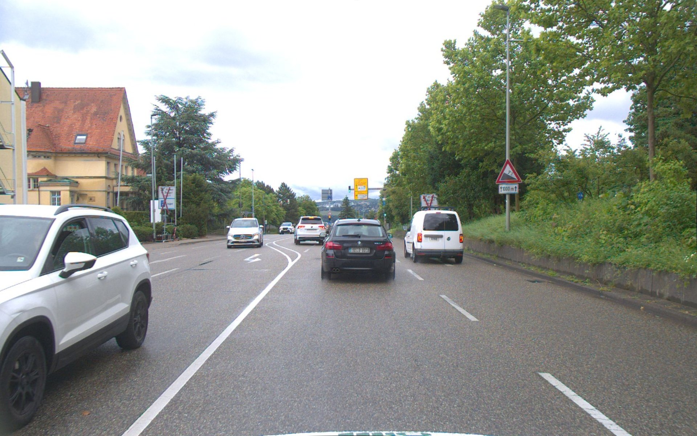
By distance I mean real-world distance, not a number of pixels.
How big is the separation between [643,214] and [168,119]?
58893mm

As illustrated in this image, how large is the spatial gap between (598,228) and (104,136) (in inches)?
2486

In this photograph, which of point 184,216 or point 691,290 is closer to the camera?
point 691,290

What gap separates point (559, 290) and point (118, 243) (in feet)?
31.7

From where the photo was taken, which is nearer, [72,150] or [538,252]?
[538,252]

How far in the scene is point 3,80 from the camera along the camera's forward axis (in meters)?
45.1

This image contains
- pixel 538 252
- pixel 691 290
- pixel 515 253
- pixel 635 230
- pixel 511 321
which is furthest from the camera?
pixel 515 253

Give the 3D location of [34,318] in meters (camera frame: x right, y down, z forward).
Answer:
(-2.34, 0.73, 4.29)

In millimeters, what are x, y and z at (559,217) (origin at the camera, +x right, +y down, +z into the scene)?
(6236, 78, 17846)

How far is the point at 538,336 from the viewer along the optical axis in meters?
7.66

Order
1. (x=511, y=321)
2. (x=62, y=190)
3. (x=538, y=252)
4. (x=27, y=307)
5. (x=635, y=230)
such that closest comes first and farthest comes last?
(x=27, y=307) < (x=511, y=321) < (x=635, y=230) < (x=538, y=252) < (x=62, y=190)

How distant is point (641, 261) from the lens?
11619mm

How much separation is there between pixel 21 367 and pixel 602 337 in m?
6.64

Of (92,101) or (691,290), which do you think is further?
(92,101)

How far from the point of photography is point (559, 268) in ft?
52.1

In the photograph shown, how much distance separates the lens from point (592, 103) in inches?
1071

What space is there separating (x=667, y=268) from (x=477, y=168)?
897 inches

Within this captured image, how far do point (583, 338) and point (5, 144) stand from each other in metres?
44.2

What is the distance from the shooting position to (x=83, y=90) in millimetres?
70035

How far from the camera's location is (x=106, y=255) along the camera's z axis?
595 cm

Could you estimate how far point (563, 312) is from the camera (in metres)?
9.91

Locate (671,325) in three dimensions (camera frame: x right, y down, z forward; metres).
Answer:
(4.77, 1.58, 8.82)

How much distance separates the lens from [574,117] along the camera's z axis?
2858 cm
